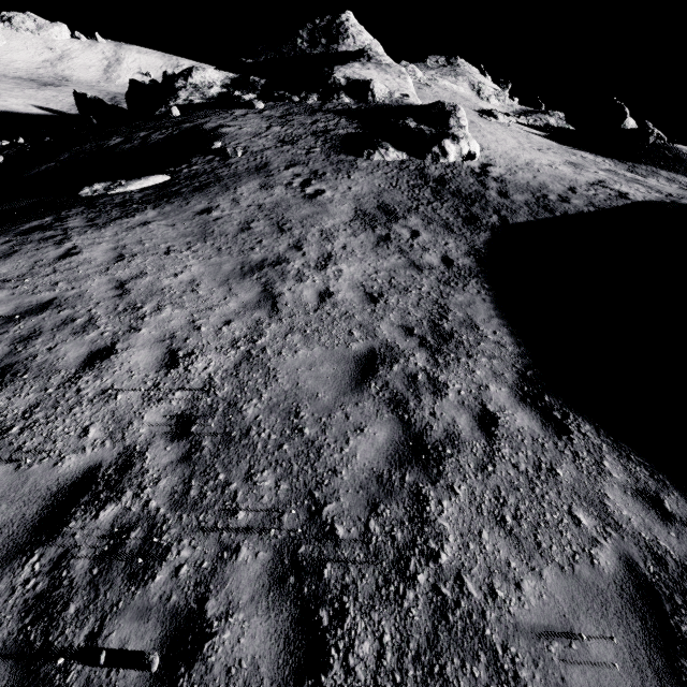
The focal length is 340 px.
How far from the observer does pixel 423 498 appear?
12.6ft

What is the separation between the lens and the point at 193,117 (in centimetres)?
2227

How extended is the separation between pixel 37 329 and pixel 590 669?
8061 millimetres

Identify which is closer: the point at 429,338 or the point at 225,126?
the point at 429,338

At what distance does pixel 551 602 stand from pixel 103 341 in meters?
6.66

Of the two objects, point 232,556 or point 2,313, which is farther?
point 2,313

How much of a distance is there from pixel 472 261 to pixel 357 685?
9.31 metres

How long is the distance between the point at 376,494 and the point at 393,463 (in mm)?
464

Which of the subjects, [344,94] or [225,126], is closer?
[225,126]

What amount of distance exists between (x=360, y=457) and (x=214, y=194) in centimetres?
1113

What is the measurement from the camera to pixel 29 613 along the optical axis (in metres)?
2.91

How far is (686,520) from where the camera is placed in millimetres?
3924

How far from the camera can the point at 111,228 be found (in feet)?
30.0

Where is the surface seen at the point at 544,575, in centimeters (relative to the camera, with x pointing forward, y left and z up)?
(332, -194, -225)

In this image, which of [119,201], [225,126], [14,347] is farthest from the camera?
[225,126]

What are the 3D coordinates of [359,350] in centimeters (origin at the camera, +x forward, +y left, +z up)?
(595, -27, -12)

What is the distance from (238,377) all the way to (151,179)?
37.5 feet

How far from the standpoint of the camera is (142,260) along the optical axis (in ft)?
25.8

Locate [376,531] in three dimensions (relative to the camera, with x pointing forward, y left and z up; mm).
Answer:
(3543, -338, -1943)

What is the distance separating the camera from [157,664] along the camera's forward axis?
2.61 metres

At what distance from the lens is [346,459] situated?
4.18 m

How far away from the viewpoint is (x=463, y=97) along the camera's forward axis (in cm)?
4069

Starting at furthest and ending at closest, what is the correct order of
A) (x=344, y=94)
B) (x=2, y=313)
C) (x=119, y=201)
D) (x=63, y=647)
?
1. (x=344, y=94)
2. (x=119, y=201)
3. (x=2, y=313)
4. (x=63, y=647)
